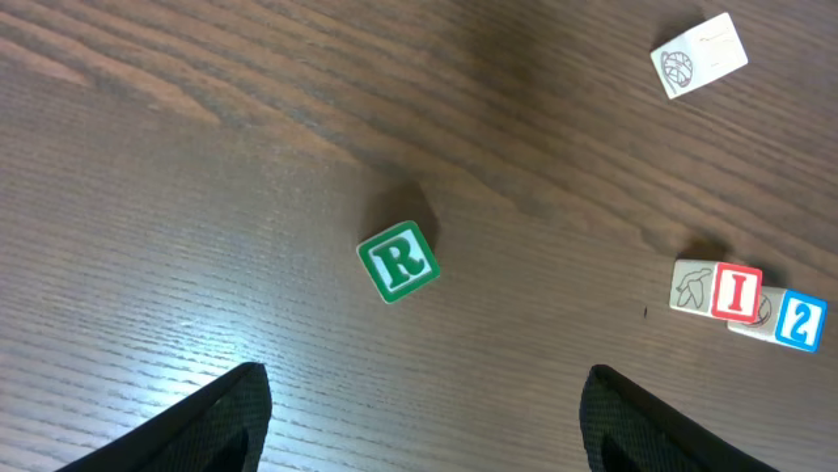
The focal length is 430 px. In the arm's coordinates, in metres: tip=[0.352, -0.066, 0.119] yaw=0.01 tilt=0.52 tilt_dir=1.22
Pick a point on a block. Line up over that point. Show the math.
Block: pixel (397, 256)
Going straight down, the gripper lands at: (371, 308)
Offset right in the picture ~ 0.009 m
Offset up in the picture ~ 0.028 m
Picture right, in the arm's axes = (cos(yaw), sin(yaw)) = (cos(0.01), sin(0.01)) = (1.000, 0.010)
Picture up, in the arm's axes = (-sin(yaw), cos(yaw)) = (-0.010, 1.000)
Move = offset right * picture right + offset up * picture up = 0.009 * (1.000, 0.010) + 0.028 * (-0.010, 1.000) = (0.009, 0.028) m
Goal = tip + move = (0.352, -0.066) + (0.009, 0.028) = (0.361, -0.038) m
Distance to move = sqrt(0.009**2 + 0.028**2) = 0.029 m
Lined up before the move (within 0.02 m)? 0.029 >= 0.02, so no
